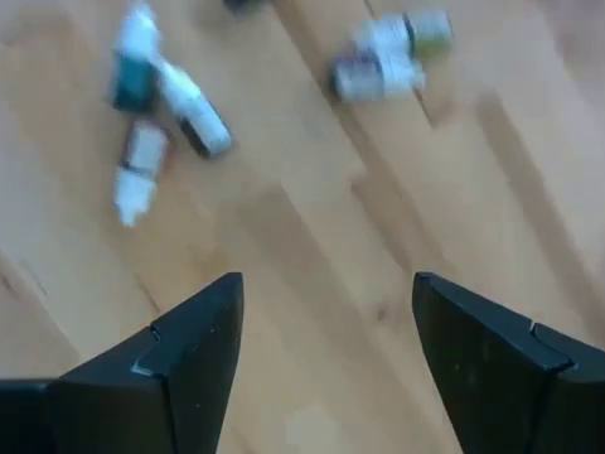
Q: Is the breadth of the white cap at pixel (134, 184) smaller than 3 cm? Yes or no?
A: yes
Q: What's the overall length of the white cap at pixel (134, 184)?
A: Around 24 mm, longest side.
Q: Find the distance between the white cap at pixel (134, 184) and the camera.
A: About 190 mm.
